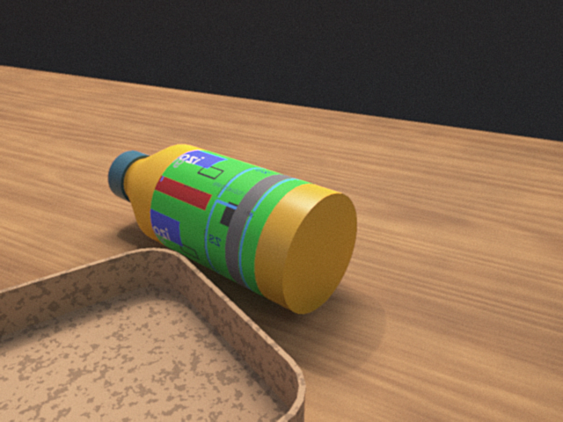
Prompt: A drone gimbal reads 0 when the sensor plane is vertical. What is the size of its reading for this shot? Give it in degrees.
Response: 26°

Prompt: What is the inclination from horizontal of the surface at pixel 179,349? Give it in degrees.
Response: 0°

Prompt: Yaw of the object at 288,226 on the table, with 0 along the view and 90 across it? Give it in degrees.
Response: 51°

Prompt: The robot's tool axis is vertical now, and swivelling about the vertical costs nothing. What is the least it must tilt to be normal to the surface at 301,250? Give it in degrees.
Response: 90°

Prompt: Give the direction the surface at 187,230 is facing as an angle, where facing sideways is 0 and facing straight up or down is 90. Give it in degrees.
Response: 6°

